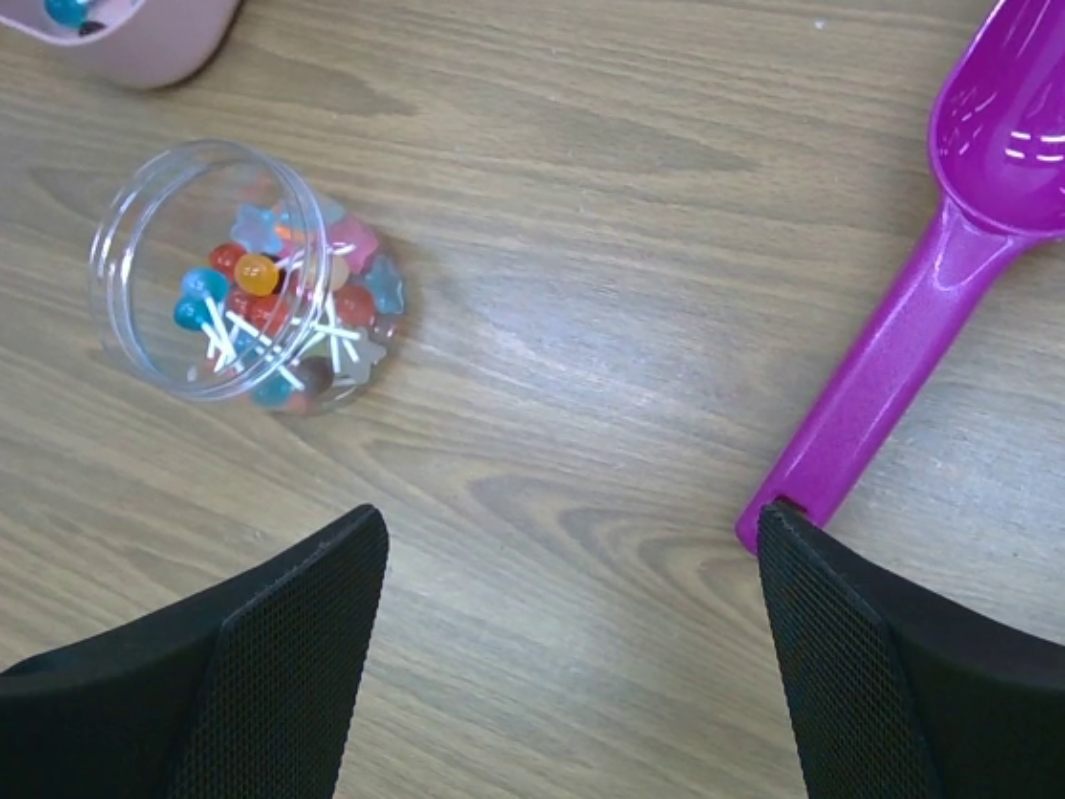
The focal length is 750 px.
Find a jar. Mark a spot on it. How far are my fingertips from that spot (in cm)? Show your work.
Where the fingertips would meet: pixel (567, 520), depth ≈ 14.9 cm
Jar: pixel (241, 287), depth ≈ 26.5 cm
Forward = object depth - fingertip depth = 26.5 - 14.9 = 11.6 cm
Right of the fingertips ≈ -12.0 cm
Down from the fingertips ≈ -6.7 cm
Straight-line distance = √(forward² + right² + down²) = √(11.6² + (-12.0)² + (-6.7)²) = 18.0 cm
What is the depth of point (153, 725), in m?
0.07
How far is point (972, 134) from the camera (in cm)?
21.4
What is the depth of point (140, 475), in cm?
30.8
